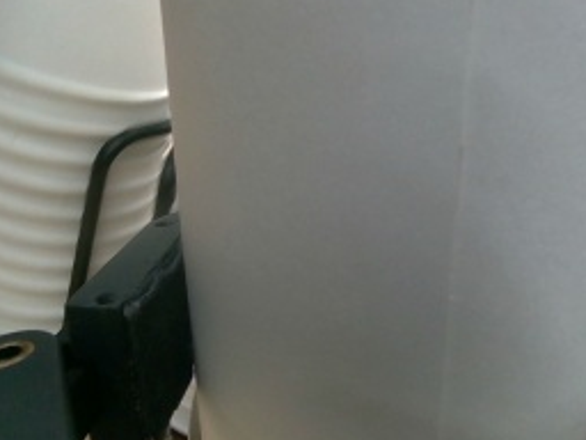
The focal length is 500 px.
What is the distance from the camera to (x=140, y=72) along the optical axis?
0.667 feet

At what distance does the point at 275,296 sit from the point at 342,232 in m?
0.01

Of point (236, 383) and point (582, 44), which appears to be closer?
point (582, 44)

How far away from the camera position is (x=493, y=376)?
5.8cm

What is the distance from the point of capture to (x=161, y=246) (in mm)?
83

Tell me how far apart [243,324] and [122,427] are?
0.02 m

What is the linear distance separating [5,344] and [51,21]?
0.15m

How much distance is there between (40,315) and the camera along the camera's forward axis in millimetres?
240

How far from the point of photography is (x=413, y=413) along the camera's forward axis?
0.06 m

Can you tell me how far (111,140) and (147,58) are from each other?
36 millimetres

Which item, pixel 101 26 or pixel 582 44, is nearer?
pixel 582 44

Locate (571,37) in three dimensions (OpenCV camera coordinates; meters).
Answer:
(0.028, -0.018, 0.046)

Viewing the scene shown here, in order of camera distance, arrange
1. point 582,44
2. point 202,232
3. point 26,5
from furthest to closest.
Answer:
1. point 26,5
2. point 202,232
3. point 582,44

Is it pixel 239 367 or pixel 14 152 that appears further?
pixel 14 152

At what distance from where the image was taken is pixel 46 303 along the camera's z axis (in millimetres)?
238

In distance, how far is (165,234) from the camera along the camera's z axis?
0.09 metres

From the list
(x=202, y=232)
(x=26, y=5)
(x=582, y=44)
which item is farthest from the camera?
(x=26, y=5)

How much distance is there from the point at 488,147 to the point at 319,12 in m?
0.02

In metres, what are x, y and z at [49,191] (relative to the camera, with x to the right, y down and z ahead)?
(-0.096, -0.012, 0.210)

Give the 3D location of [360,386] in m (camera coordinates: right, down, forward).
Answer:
(0.008, 0.020, 0.060)

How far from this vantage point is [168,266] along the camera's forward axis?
7.7 cm

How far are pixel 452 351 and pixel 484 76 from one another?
0.102 ft

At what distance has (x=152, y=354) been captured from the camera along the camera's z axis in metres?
0.07
